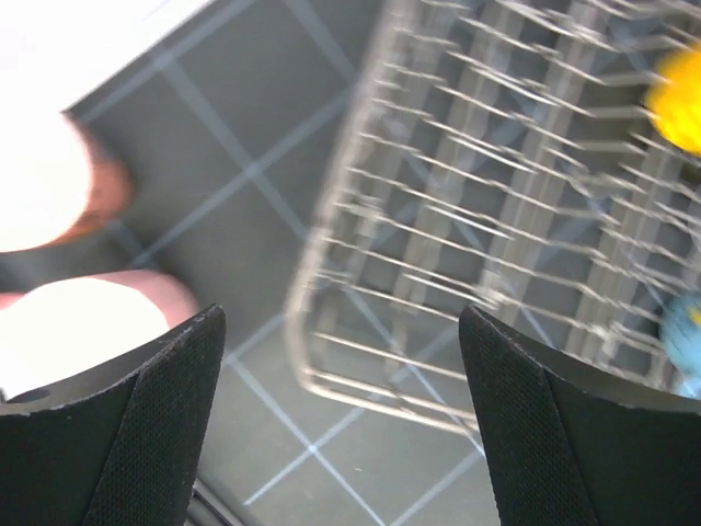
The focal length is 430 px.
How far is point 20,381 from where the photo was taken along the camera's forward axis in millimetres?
216

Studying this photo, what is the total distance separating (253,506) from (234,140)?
0.982ft

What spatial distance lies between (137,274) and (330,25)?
0.772ft

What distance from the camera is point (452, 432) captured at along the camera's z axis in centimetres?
37.5

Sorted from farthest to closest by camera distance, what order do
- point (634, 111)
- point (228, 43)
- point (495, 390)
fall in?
point (634, 111), point (228, 43), point (495, 390)

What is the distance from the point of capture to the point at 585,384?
0.267ft

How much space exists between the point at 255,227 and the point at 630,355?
13.93 inches

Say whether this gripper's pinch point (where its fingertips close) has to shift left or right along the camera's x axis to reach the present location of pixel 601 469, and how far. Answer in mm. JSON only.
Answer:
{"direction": "right", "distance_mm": 44}

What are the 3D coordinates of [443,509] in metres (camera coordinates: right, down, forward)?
(0.082, 0.217, 0.380)

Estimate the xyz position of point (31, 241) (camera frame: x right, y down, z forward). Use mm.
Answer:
(-167, -12, 222)

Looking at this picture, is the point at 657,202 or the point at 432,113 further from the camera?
the point at 657,202

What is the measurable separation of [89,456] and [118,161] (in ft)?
1.001

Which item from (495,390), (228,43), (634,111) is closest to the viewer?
(495,390)

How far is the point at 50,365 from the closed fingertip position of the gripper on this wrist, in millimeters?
167

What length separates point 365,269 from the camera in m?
0.348

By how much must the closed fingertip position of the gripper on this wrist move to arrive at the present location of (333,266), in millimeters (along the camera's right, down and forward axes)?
(-11, -17, 196)

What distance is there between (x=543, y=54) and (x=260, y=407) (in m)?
0.375

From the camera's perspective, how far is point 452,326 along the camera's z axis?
0.365 meters

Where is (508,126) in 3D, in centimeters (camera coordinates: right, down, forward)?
(13.1, -11.6, 35.6)

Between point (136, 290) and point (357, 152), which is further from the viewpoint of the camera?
point (357, 152)

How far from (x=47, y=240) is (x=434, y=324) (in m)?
0.276

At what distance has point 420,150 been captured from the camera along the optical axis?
0.346 m

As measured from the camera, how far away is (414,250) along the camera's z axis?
0.351m

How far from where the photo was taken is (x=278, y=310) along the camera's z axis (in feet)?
1.139

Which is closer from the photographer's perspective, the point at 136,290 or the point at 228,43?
the point at 136,290

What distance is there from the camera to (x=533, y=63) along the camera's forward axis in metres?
0.355

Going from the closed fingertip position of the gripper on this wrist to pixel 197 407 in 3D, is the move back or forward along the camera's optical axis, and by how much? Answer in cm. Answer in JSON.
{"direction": "back", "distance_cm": 2.7}
